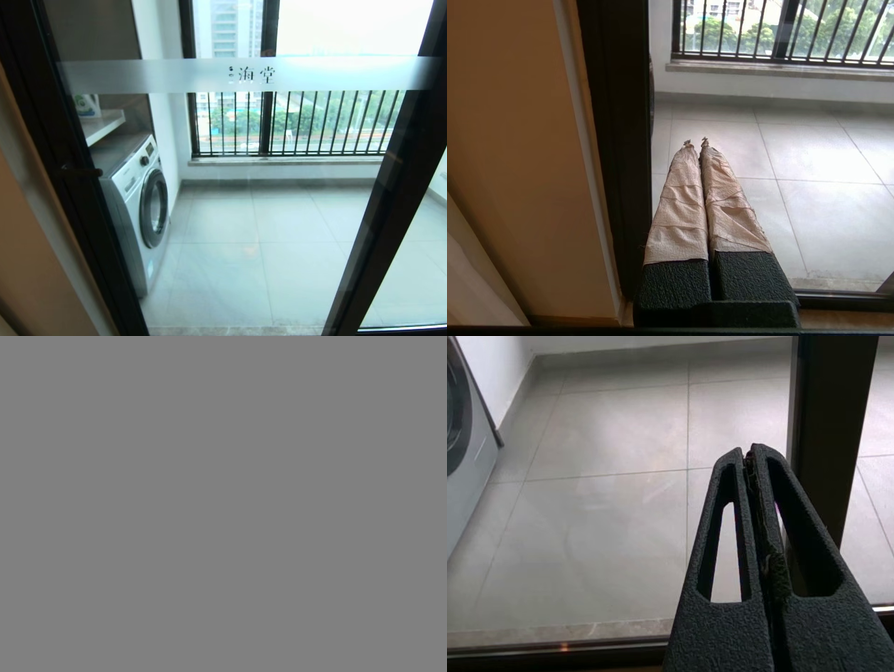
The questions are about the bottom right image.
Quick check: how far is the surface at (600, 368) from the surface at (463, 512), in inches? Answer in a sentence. A string stretched from the surface at (600, 368) to the surface at (463, 512) would measure 41.9 inches.
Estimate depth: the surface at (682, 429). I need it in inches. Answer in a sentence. The surface at (682, 429) is at a depth of 78.6 inches.
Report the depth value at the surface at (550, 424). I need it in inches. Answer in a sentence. The estimated depth of the surface at (550, 424) from the camera is 82.4 inches.
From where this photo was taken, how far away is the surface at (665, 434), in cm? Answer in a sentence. The camera sees the surface at (665, 434) at a depth of 198.4 centimetres.
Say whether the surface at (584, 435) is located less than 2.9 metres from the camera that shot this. yep
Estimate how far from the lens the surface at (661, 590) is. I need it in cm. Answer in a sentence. The estimated depth of the surface at (661, 590) from the camera is 147.6 centimetres.
